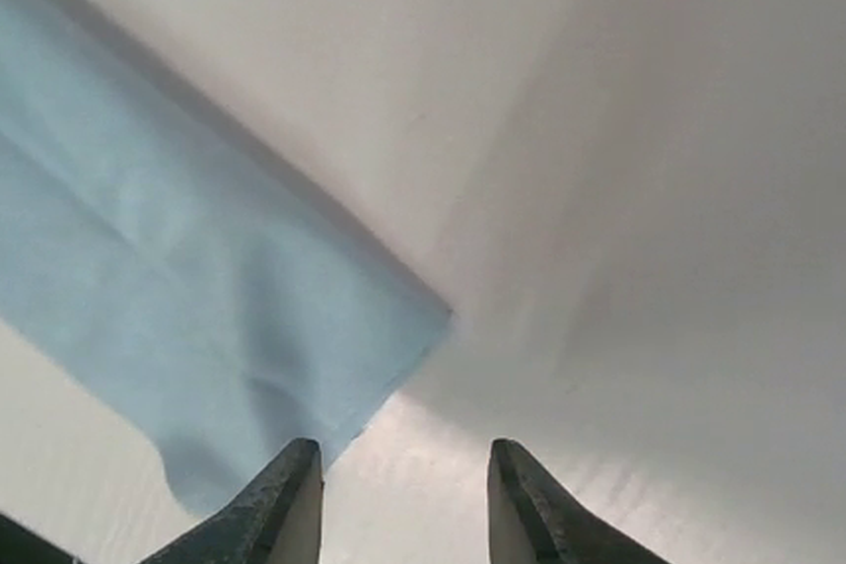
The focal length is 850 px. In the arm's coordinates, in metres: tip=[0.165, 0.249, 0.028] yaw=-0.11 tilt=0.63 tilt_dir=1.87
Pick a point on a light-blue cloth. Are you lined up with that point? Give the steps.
Light-blue cloth: pixel (235, 318)
Spot straight below the gripper: (435, 406)
Error right in the picture ≈ -0.043 m
Error up in the picture ≈ 0.014 m
Picture right, in the arm's axes = (cos(yaw), sin(yaw)) = (cos(-0.11), sin(-0.11)) = (0.994, -0.110)
Picture up, in the arm's axes = (-sin(yaw), cos(yaw)) = (0.110, 0.994)
Move = error right * picture right + error up * picture up = -0.043 * (0.994, -0.110) + 0.014 * (0.110, 0.994) = (-0.041, 0.019) m
New position = tip + move = (0.165, 0.249) + (-0.041, 0.019) = (0.124, 0.268) m
Distance to move = sqrt((-0.041)^2 + 0.019^2) = 0.045 m
Lined up (within 0.02 m)? 0.045 >= 0.02, so no
